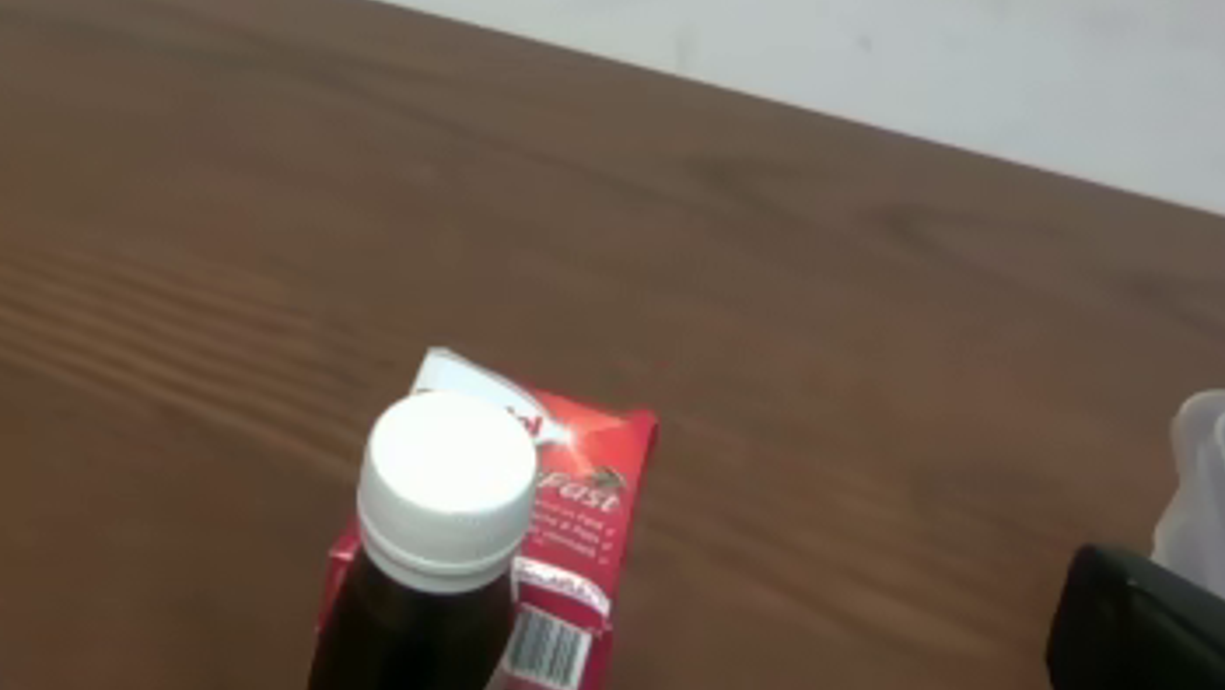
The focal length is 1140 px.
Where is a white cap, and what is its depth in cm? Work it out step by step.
Location: (449, 481)
Edges: (446, 394), (446, 590)
Apparent span = 590 - 394 = 196 px
Physical span ≈ 3.4 cm
Depth = focal length × physical span / apparent span = 1140 × 3.4 / 196 = 19.8 cm
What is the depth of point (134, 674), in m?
0.273
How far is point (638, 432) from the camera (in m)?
0.324
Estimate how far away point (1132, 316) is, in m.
0.482
